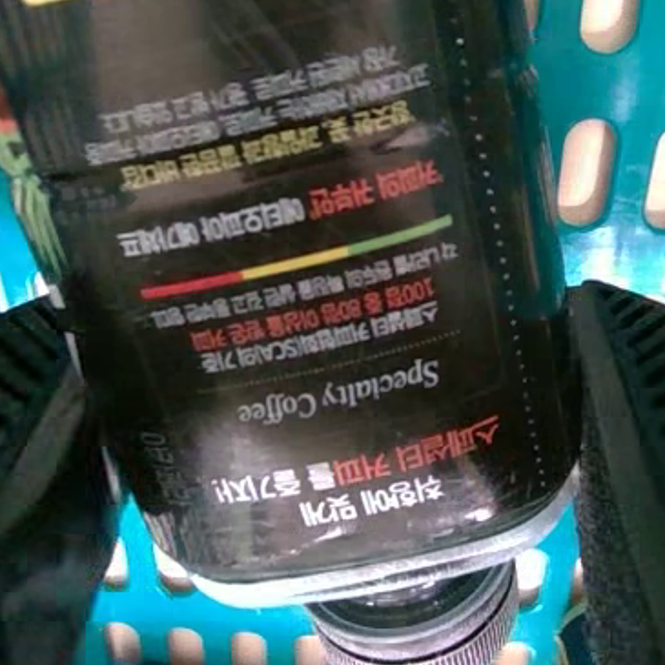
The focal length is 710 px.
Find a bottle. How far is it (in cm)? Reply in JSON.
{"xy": [237, 24], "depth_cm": 7.2}
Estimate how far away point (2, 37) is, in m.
0.07
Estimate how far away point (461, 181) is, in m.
0.08
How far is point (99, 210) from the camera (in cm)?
7.8
